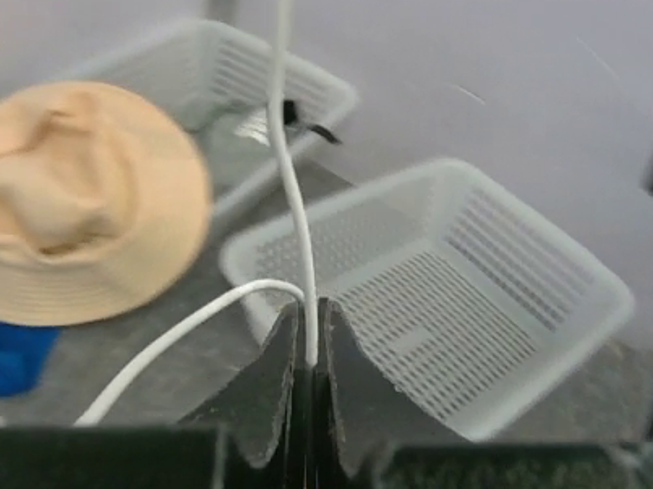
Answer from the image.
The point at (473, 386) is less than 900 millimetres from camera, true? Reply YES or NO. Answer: YES
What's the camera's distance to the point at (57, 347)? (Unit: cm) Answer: 56.9 centimetres
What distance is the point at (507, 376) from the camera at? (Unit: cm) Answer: 65.4 centimetres
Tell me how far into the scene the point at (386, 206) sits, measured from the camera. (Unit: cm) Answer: 69.3 centimetres
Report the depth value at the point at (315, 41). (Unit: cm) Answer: 82.2 centimetres
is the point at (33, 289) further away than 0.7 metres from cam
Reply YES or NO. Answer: NO
